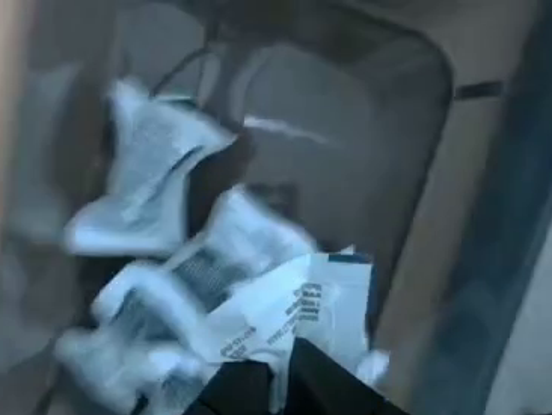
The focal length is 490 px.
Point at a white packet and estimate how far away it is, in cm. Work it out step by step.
Pixel: (131, 224)
Edge pixels: (110, 253), (178, 103)
Size in pixels = √((178 - 110)² + (253 - 103)²) = 165 px
Real size ≈ 5.3 cm
Distance from the camera = focal length × real size / size in pixels = 490 × 5.3 / 165 = 15.7 cm
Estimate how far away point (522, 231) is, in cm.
19.1
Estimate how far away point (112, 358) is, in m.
0.156
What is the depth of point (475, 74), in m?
0.170
